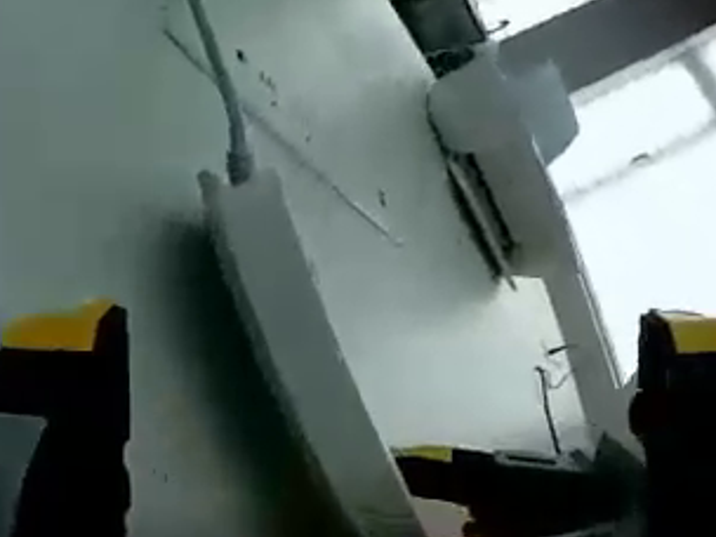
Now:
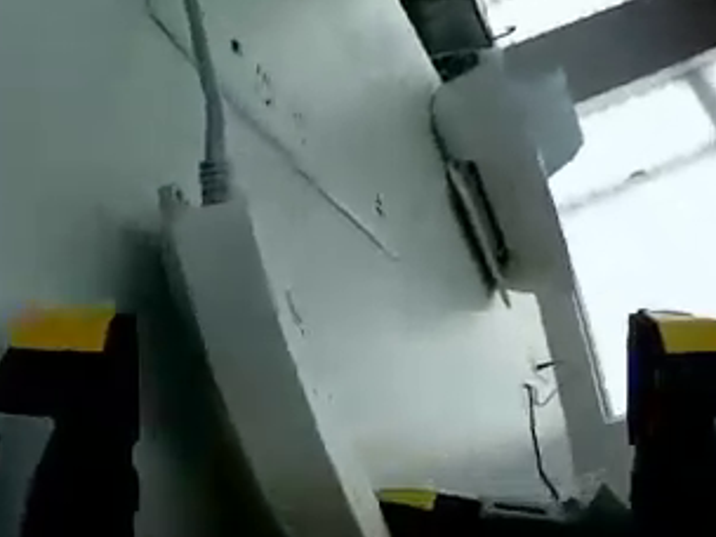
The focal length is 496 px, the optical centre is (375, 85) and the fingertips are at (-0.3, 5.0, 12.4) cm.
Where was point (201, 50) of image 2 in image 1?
[217, 62]
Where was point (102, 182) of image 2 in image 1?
[130, 182]
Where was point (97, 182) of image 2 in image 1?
[124, 183]
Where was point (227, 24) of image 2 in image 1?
[231, 36]
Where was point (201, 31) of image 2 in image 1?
[214, 45]
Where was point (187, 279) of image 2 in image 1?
[236, 258]
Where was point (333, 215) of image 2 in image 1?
[338, 205]
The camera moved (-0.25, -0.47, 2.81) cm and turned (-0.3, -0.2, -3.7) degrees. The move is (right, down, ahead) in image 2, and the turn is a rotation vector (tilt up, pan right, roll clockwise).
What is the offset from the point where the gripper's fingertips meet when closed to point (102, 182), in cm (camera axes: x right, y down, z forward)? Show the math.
In image 1: (130, 182)
Lens distortion: too large to triangulate
Depth: about 14.7 cm
Right of the camera: about -9.3 cm
Down from the camera: about 3.3 cm
Offset = (right, down, depth) - fingertips = (-9.3, 3.3, 14.7) - (-0.3, 5.0, 12.4) = (-9.0, -1.7, 2.3) cm
Between the fingers? no
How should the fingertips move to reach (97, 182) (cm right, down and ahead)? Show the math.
In image 1: (124, 183)
Lens distortion: too large to triangulate
Depth: about 14.5 cm
Right of the camera: about -9.3 cm
Down from the camera: about 3.2 cm
Offset = (right, down, depth) - fingertips = (-9.3, 3.2, 14.5) - (-0.3, 5.0, 12.4) = (-9.0, -1.8, 2.1) cm
Between the fingers? no
